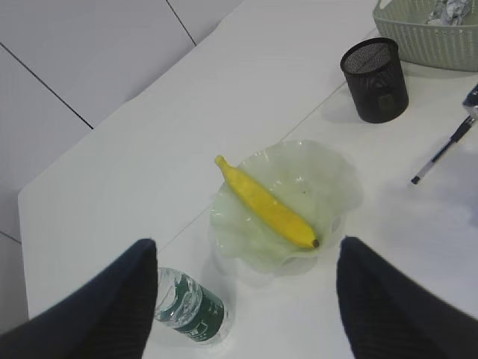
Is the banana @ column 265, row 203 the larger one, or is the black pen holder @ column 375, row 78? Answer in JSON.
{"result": "banana"}
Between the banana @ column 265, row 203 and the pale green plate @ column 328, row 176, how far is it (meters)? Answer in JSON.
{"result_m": 0.102}
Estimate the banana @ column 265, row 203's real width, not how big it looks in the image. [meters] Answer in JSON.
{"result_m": 0.041}
